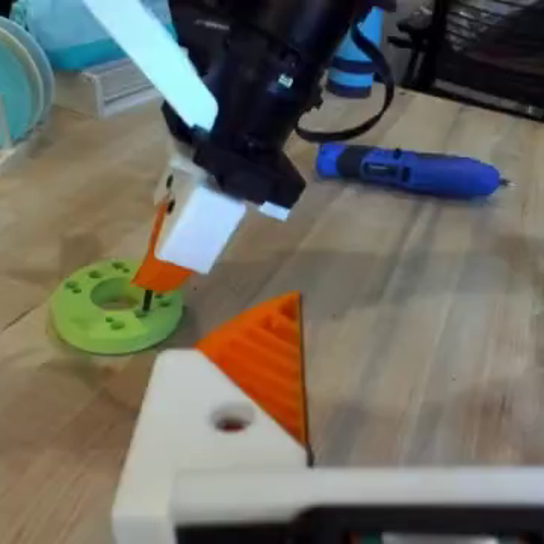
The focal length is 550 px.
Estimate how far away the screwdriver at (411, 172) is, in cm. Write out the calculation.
True size ~ 4.3 cm
Opposite edges: (410, 191), (414, 152)
Apparent size = sqrt((414 - 410)**2 + (191 - 152)**2) = 39 px
Depth = focal length * true size / apparent size = 550 * 4.3 / 39 = 60.6 cm
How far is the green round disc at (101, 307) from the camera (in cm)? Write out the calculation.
True size ~ 8.8 cm
Opposite edges: (50, 307), (182, 307)
Apparent size = 182 - 50 = 132 px
Depth = focal length * true size / apparent size = 550 * 8.8 / 132 = 36.7 cm
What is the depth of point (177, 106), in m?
0.28
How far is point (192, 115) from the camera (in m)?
0.28
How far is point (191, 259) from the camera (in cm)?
31.9
